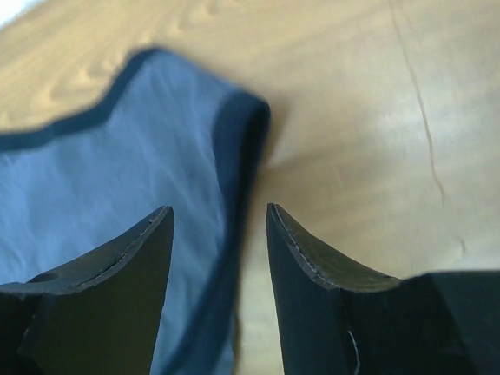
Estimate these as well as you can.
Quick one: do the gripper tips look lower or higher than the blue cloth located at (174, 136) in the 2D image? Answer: lower
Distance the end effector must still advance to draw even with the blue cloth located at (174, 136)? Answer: 7cm
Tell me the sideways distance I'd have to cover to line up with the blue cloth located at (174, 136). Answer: 3cm to the left
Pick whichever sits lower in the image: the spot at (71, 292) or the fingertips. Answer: the spot at (71, 292)
